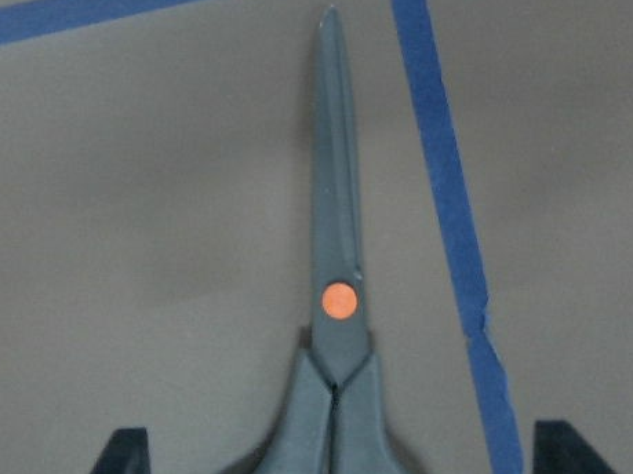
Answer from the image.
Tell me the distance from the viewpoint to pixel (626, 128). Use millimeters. Roughly 188 millimeters
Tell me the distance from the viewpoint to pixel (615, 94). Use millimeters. Roughly 187 millimeters
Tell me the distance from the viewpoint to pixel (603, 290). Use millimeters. Roughly 194 millimeters
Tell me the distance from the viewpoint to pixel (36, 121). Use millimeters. Roughly 178 millimeters
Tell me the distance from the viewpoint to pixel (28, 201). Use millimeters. Roughly 180 millimeters
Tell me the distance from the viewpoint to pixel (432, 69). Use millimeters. Roughly 183 millimeters
